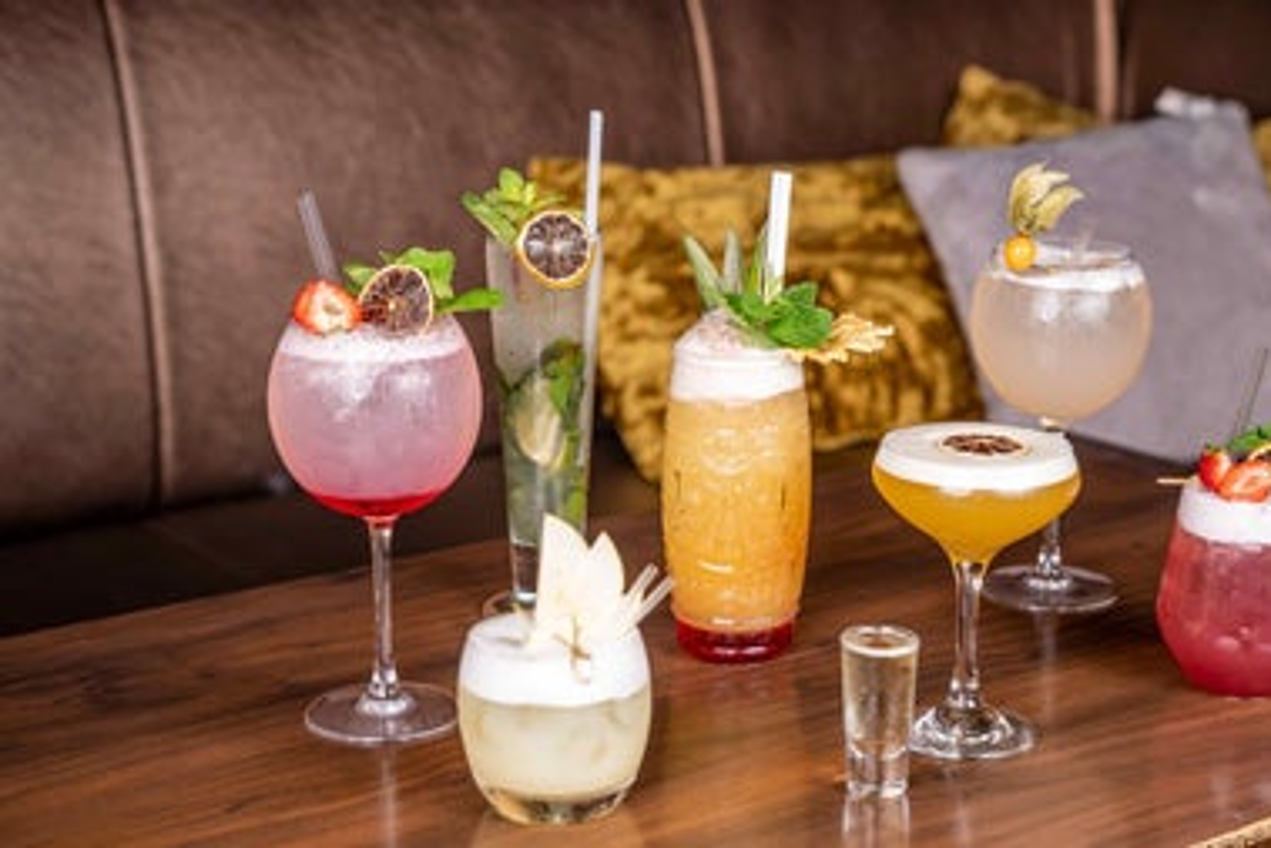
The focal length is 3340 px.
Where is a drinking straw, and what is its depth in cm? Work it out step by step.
Location: (591, 229)
Edge pixels: (588, 377), (595, 112)
Size in pixels = √((595 − 588)² + (377 − 112)²) = 265 px
Physical size ≈ 14.6 cm
Distance from the camera = focal length × physical size / size in pixels = 3340 × 14.6 / 265 = 184.0 cm
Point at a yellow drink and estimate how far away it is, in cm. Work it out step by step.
Location: (736, 497)
Edge pixels: (726, 340), (736, 658)
Size in pixels = √((736 − 726)² + (658 − 340)²) = 318 px
Physical size ≈ 17.0 cm
Distance from the camera = focal length × physical size / size in pixels = 3340 × 17.0 / 318 = 178.6 cm
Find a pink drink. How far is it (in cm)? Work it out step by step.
Location: (1245, 591)
Edge pixels: (1239, 695), (1252, 504)
Size in pixels = √((1252 − 1239)² + (695 − 504)²) = 191 px
Physical size ≈ 10.0 cm
Distance from the camera = focal length × physical size / size in pixels = 3340 × 10.0 / 191 = 174.9 cm
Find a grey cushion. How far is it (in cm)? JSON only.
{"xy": [1178, 256], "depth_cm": 291.9}
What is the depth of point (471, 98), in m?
2.78
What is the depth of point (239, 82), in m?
2.65
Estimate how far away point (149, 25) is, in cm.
261.5
